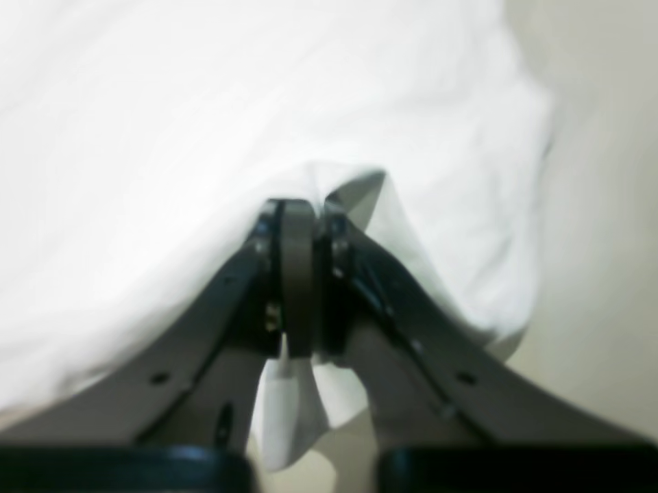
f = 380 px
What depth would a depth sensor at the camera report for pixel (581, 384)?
19.6 cm
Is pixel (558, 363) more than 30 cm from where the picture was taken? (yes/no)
No
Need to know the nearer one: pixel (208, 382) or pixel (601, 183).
Pixel (208, 382)
